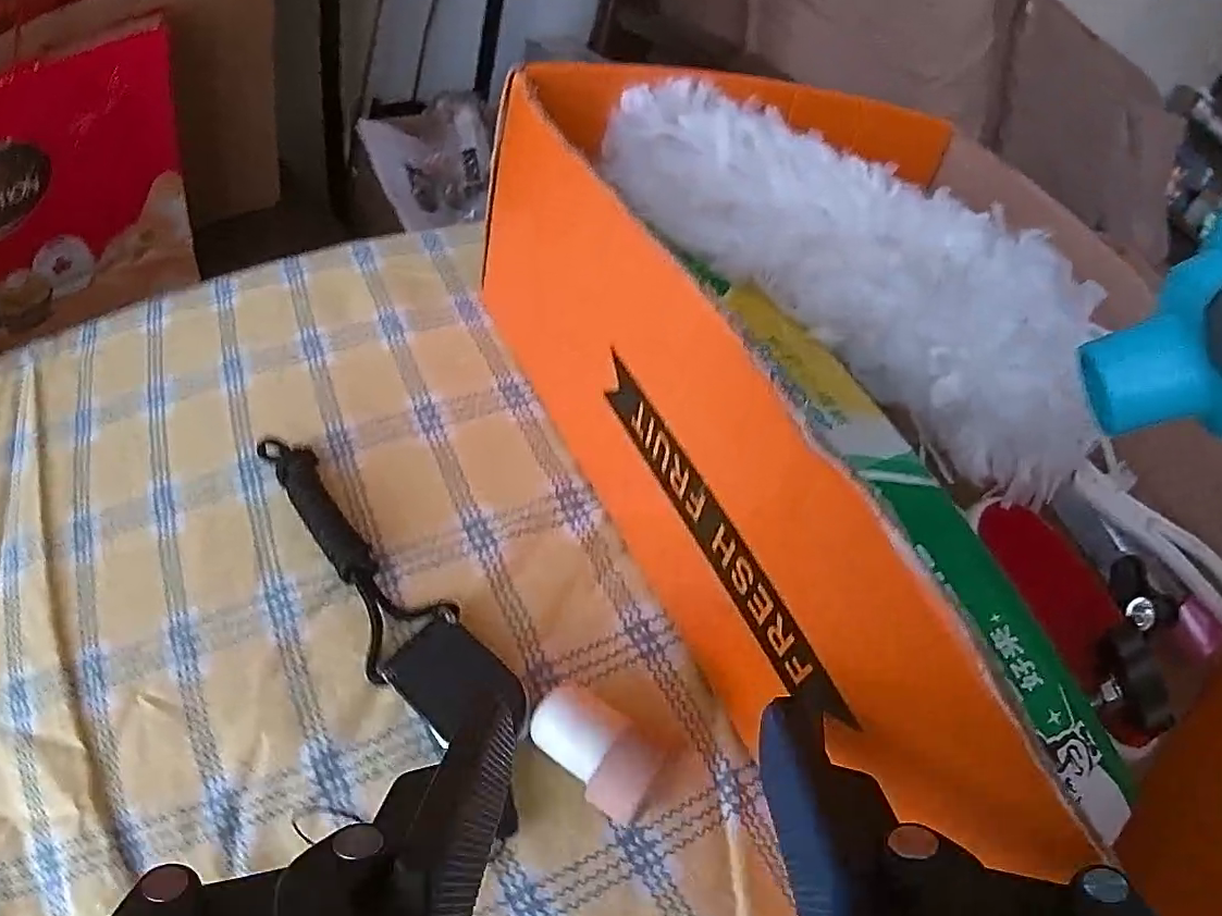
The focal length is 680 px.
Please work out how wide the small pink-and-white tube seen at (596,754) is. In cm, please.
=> Probably around 1.8 centimeters.
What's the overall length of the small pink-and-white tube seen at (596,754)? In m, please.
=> 0.034 meters or so.
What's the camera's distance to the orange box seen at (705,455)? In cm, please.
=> 13.1 centimeters from the camera.
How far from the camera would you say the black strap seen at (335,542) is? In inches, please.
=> The camera is 6.5 inches from the black strap seen at (335,542).
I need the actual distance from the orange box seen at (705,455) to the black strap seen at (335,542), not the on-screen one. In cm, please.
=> Approximately 9.9 centimeters.
